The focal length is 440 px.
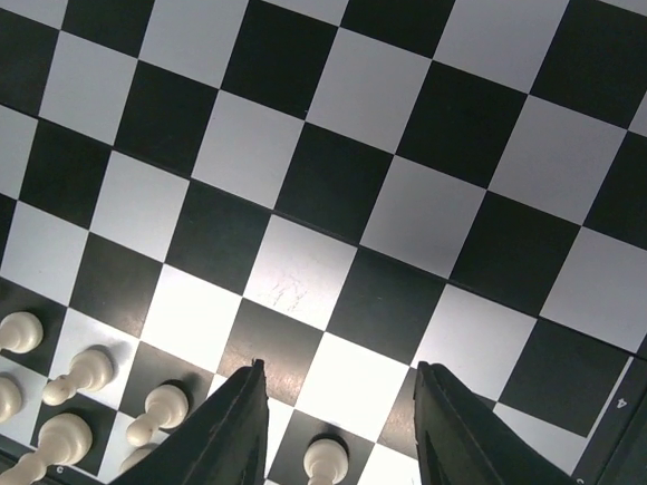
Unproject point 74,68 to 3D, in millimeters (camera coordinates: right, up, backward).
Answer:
(-89, 62, -154)

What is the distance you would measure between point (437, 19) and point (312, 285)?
9.4cm

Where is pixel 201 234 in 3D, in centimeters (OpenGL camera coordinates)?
(-4.3, 0.3, -15.4)

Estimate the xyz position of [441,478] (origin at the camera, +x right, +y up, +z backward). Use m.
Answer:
(0.022, -0.043, -0.080)

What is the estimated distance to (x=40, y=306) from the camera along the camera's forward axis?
0.553 feet

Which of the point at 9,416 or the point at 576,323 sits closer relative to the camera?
the point at 576,323

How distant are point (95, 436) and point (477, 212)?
167 millimetres

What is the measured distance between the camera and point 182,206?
0.154 metres

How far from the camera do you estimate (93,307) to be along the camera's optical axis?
16.5 centimetres

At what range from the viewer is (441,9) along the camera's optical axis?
13.3cm

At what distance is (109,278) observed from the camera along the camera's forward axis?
162 millimetres

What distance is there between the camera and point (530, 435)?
0.147 meters

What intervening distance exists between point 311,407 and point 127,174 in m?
0.106

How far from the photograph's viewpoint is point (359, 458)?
15.7 centimetres

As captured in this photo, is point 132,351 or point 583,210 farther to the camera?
point 132,351

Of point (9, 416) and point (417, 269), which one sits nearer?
point (417, 269)

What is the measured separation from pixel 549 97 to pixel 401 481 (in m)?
0.138

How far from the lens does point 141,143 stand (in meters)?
0.153

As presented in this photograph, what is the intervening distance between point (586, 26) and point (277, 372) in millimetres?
149

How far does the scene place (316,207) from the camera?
147 millimetres

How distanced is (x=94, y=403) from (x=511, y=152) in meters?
0.177
